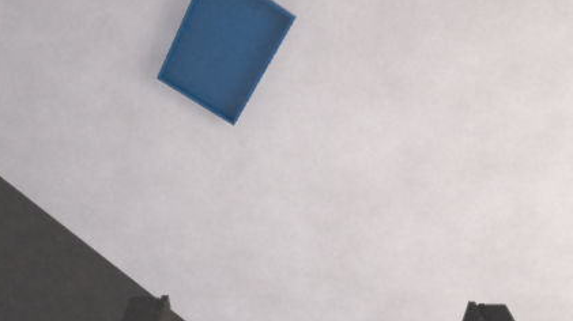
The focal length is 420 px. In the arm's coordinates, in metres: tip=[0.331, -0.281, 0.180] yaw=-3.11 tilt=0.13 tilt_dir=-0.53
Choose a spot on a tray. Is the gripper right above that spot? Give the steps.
Tray: at (225, 42)
Spot straight below the gripper: (335, 101)
Offset right in the picture ≈ -0.092 m
Offset up in the picture ≈ 0.045 m
Picture right, in the arm's axes = (cos(yaw), sin(yaw)) = (cos(-3.11), sin(-3.11)) = (-1.000, -0.032)
Picture up, in the arm's axes = (-sin(yaw), cos(yaw)) = (0.032, -1.000)
Move = offset right * picture right + offset up * picture up = -0.092 * (-1.000, -0.032) + 0.045 * (0.032, -1.000) = (0.093, -0.042) m
New position = tip + move = (0.331, -0.281) + (0.093, -0.042) = (0.424, -0.323) m
Length of the move = sqrt(0.093^2 + (-0.042)^2) = 0.102 m
Lined up (within 0.02 m)? 0.102 >= 0.02, so no
